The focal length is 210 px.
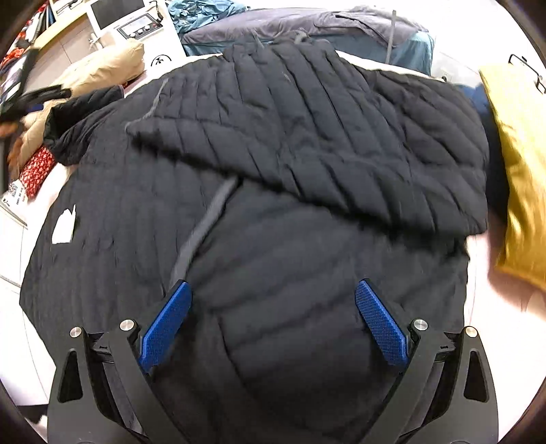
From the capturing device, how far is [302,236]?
0.14 metres

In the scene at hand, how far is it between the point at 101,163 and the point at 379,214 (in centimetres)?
32.3

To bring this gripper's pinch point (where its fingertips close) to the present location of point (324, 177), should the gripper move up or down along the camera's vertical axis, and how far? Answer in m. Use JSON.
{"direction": "up", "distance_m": 0.067}

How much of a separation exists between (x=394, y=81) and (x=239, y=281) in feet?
0.83

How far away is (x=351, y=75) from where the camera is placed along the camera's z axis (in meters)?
0.18

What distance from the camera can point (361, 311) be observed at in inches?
4.09

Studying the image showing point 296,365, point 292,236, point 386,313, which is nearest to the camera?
point 386,313

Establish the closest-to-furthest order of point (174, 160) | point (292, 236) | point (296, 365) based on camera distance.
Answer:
point (296, 365), point (292, 236), point (174, 160)

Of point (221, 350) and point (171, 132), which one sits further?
point (171, 132)

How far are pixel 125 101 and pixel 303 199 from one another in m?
0.35

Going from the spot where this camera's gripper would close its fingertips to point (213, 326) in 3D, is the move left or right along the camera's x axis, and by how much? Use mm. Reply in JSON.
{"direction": "left", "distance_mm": 36}

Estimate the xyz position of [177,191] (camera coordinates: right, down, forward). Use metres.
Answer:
(-0.077, -0.026, 0.160)

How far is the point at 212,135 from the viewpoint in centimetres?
15.5

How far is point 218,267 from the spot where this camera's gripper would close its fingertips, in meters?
0.04

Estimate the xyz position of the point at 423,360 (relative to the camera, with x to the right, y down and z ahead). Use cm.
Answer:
(5.1, 4.6, 4.5)

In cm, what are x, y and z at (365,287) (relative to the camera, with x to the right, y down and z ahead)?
(5.0, 3.5, 10.1)

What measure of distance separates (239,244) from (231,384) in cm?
9.1

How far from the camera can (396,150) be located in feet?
0.51

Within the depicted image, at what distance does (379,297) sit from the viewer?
0.291ft

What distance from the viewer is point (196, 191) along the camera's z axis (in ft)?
0.52

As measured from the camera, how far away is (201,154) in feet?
0.52

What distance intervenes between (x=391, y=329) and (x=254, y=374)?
0.08 m

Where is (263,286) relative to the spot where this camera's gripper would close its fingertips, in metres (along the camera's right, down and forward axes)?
(-0.006, 0.002, -0.006)

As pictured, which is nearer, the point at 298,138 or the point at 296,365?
the point at 296,365

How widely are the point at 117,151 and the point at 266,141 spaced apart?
203 mm

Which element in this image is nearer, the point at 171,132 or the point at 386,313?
the point at 386,313

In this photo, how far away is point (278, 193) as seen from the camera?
14.9cm
